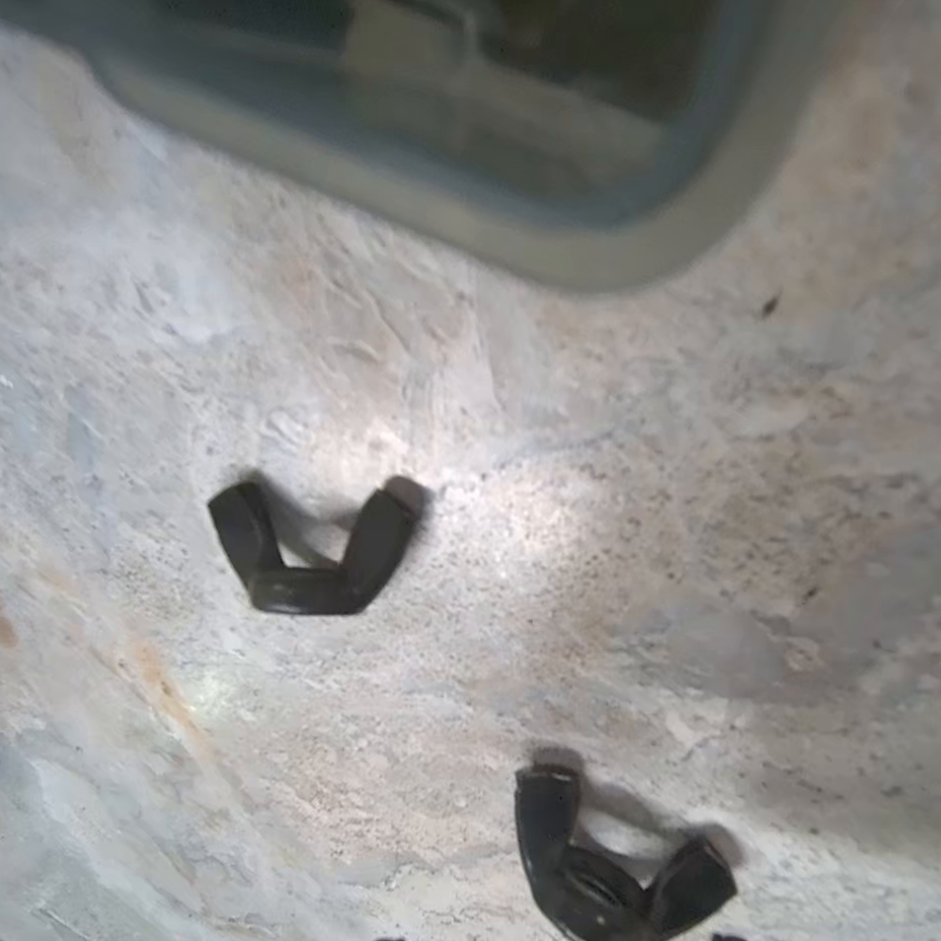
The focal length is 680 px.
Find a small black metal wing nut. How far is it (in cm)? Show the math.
Position in the image: (619, 916)
Edge pixels: (517, 827), (700, 921)
Apparent span = sqrt((700 - 517)**2 + (921 - 827)**2) = 206 px
Real span ~ 3.6 cm
Distance = focal length * real span / apparent span = 680 * 3.6 / 206 = 11.9 cm
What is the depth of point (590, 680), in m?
0.11
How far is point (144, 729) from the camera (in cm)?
15.5
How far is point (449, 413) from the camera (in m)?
0.10
